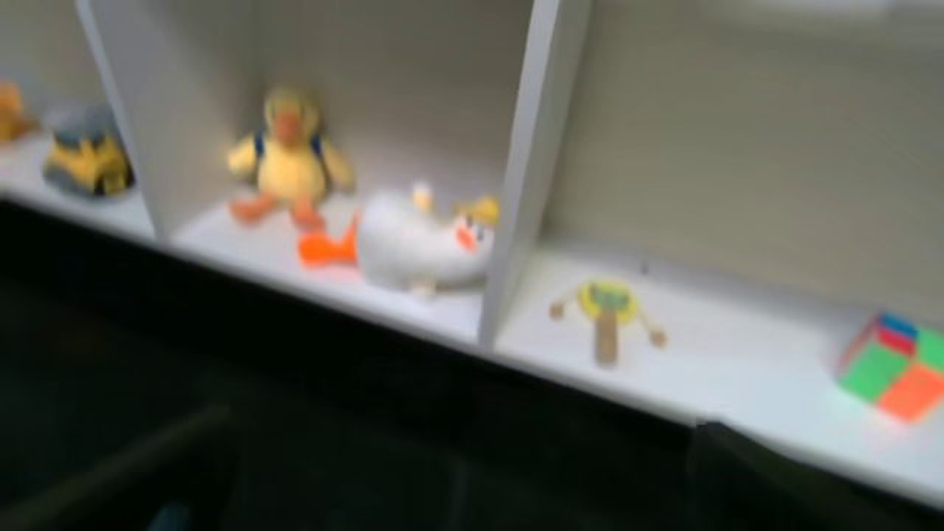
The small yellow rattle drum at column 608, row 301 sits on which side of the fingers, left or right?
right
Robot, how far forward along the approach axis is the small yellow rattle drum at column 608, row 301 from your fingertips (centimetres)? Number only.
29.6
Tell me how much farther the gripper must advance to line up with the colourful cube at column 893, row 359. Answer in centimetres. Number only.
20.7
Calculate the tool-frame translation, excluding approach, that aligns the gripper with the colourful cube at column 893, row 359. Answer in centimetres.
right: 30.2 and down: 14.7
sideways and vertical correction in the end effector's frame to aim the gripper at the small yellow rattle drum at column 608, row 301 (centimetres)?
right: 11.8 and down: 15.6
